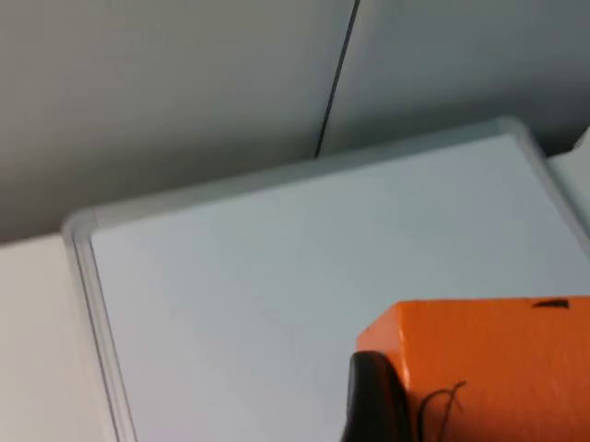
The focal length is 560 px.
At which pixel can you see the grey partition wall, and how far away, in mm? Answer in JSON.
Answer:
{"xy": [185, 83], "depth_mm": 398}

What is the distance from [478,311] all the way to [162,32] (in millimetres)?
307

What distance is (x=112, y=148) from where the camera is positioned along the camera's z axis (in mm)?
435

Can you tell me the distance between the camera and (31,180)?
44.0cm

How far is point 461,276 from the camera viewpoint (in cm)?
44.0

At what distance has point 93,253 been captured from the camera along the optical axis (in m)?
0.416

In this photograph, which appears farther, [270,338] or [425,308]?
[270,338]

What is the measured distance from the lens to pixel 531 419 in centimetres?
9.9

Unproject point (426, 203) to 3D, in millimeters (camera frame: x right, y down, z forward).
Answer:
(107, -23, 471)

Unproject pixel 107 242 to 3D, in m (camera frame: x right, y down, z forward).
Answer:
(-0.141, 0.008, 0.420)

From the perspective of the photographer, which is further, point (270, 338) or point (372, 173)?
point (372, 173)

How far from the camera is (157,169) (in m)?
0.471

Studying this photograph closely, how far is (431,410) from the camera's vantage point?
0.100 meters

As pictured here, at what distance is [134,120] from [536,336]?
364 mm

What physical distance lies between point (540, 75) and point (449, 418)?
0.486 metres

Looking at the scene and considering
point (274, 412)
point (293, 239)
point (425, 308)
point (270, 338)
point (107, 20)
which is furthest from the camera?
point (293, 239)

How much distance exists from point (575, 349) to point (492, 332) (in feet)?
0.050

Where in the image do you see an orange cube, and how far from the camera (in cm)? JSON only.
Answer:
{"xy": [489, 360], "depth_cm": 10.3}

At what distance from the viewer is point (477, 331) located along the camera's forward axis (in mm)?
105
